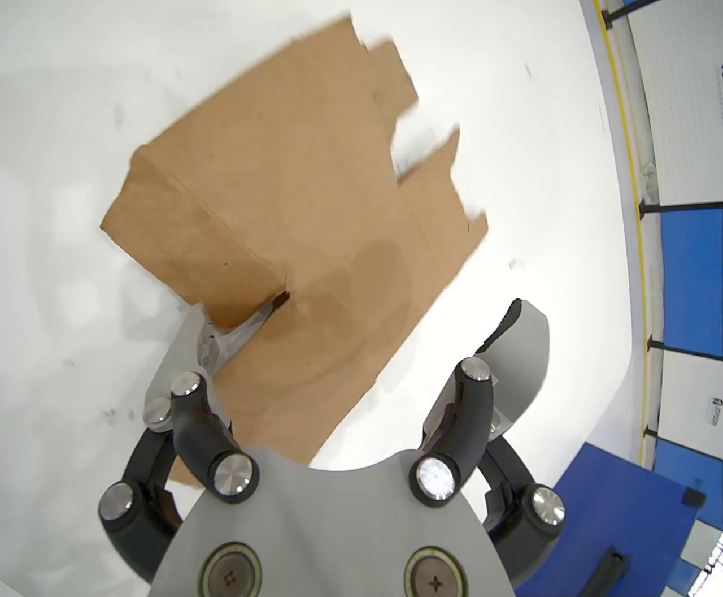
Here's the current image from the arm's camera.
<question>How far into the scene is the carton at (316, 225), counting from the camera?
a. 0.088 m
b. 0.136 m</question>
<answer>b.</answer>
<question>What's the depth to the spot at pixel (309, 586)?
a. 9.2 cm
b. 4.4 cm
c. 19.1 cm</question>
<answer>b.</answer>
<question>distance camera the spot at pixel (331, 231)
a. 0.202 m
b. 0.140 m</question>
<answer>b.</answer>
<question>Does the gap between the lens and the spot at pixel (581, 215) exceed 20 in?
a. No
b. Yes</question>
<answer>a.</answer>
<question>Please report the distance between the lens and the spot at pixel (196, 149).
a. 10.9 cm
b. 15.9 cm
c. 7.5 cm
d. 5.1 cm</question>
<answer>a.</answer>
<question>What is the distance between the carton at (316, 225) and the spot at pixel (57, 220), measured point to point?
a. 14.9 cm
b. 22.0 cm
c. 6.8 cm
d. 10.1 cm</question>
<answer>d.</answer>
